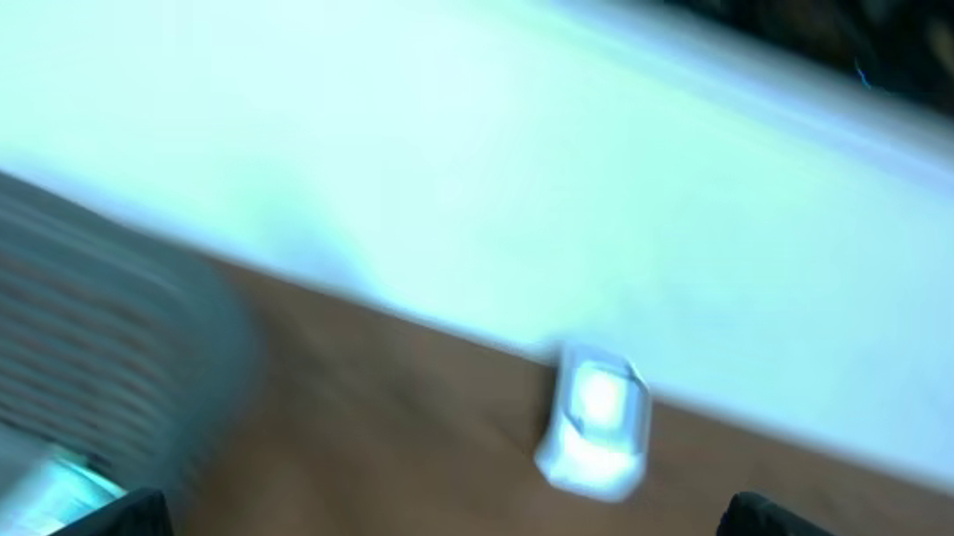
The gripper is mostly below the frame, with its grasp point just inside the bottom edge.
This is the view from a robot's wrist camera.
Prompt: How far is the grey basket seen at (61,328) from my fingertips (centimetres)?
Response: Around 32.4 centimetres, I'd say.

